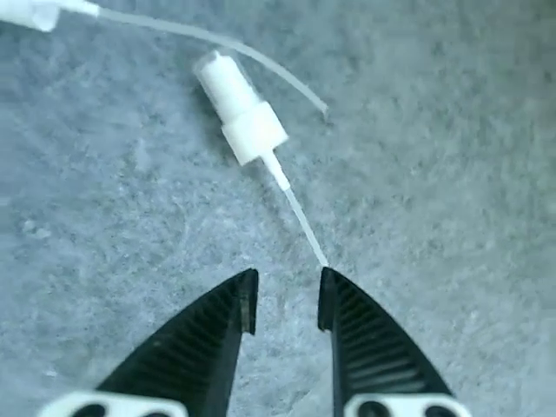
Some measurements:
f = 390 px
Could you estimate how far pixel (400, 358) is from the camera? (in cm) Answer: 8.8 cm or so.
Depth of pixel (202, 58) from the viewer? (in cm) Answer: Its depth is about 16.1 cm.
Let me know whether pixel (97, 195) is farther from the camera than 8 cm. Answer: yes
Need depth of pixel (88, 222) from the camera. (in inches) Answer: 6.4 in or so.
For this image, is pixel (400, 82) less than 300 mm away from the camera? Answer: yes
